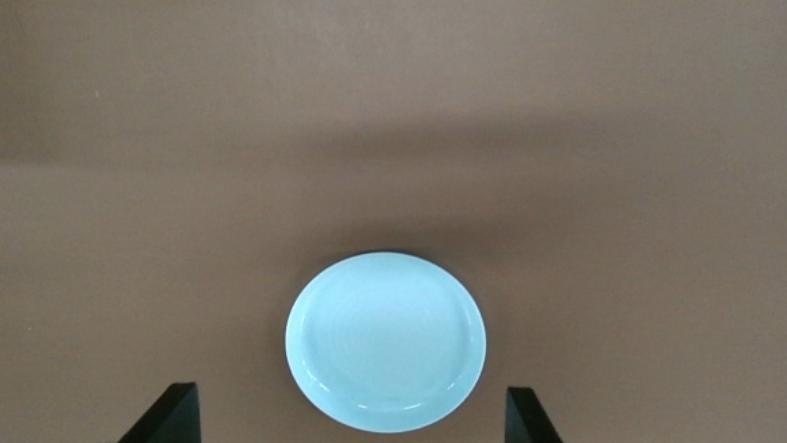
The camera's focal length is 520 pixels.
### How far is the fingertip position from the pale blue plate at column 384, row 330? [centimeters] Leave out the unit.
33.1

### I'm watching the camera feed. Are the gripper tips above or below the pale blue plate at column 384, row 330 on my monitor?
below

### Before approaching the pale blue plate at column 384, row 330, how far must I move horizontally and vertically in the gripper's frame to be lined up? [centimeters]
right 0.6 and down 9.0

